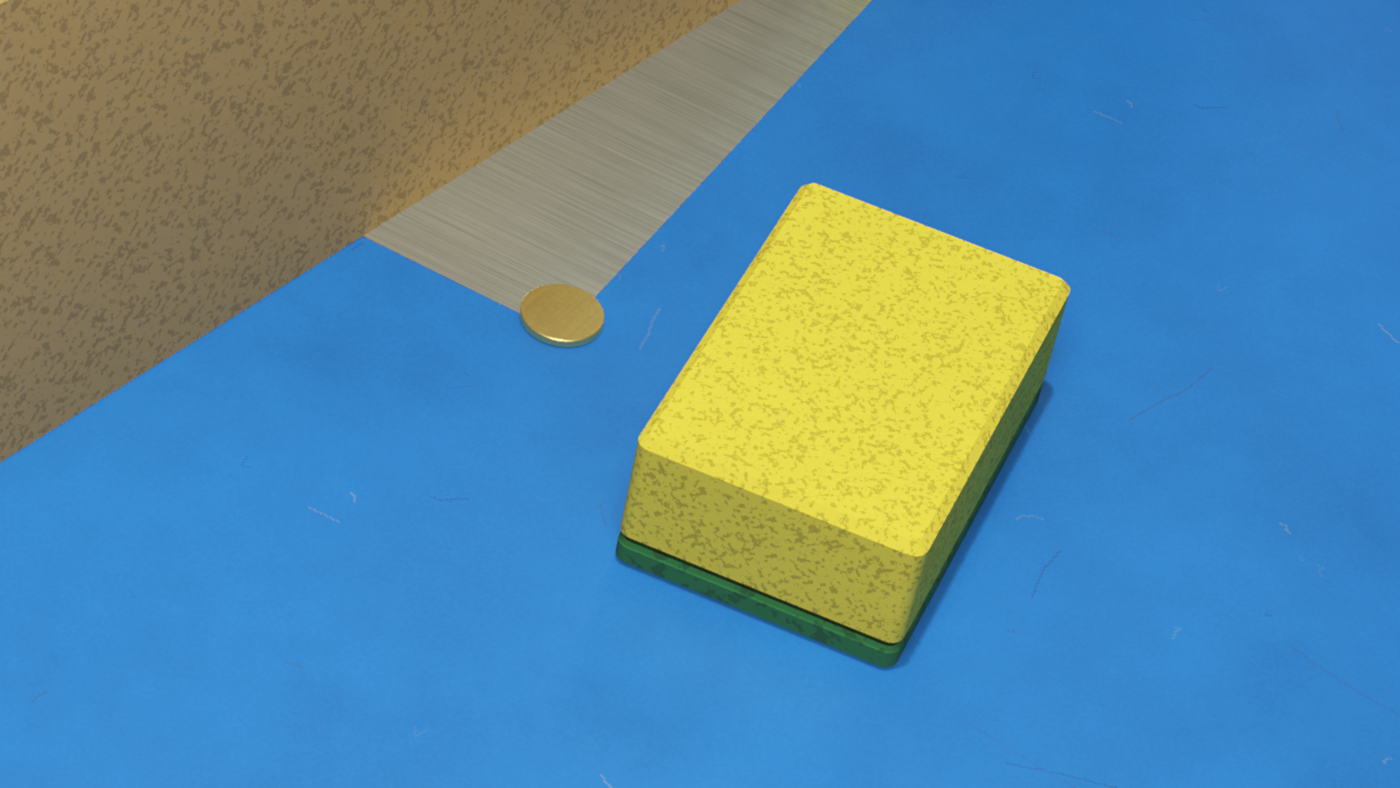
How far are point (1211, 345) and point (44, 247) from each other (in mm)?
266

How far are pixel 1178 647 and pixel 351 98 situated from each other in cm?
20.4

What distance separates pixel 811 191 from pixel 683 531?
0.092 meters

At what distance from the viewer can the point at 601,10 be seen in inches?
37.40

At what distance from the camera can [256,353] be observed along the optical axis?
88.8 centimetres

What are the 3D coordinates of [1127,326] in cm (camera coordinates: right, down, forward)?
(9.4, -1.5, 93.8)

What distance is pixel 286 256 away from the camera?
898 millimetres

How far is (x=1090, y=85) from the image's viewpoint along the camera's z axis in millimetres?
1000

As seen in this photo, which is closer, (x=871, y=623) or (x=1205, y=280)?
(x=871, y=623)

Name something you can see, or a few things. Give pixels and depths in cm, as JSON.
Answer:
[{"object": "sponge", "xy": [841, 423], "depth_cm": 84.9}]

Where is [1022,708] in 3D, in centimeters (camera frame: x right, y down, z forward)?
(6.4, 6.2, 84.8)

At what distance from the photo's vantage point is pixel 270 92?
0.857 meters

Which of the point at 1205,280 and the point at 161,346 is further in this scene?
the point at 1205,280

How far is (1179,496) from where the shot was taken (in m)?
0.901

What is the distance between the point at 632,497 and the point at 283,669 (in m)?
0.078

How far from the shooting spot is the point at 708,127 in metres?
0.966

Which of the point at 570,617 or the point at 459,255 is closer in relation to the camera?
the point at 570,617

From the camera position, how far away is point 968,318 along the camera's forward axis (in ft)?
2.883
